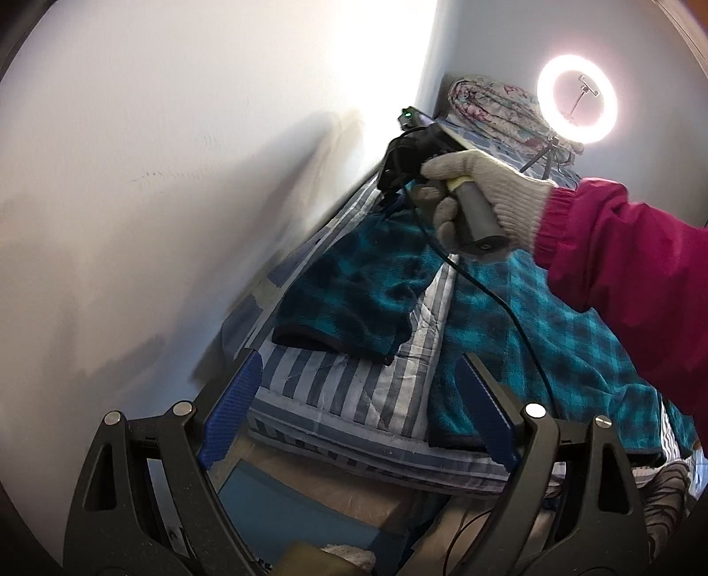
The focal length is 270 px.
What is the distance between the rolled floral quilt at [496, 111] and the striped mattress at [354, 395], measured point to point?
About 1.367 meters

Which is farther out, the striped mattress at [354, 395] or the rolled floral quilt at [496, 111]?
The rolled floral quilt

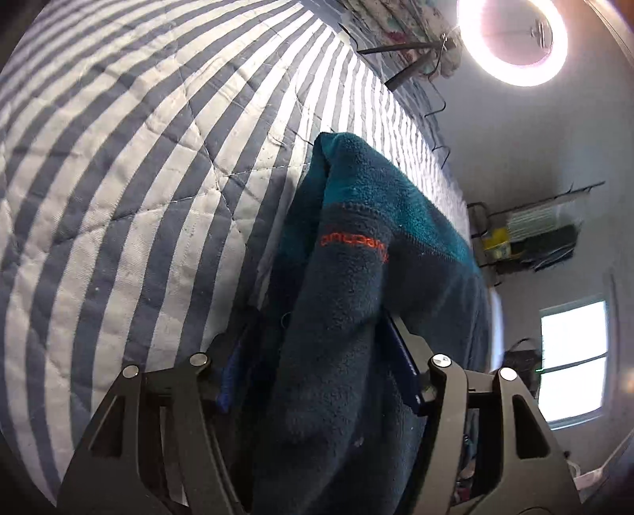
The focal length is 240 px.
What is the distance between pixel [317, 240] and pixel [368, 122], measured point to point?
About 0.266 meters

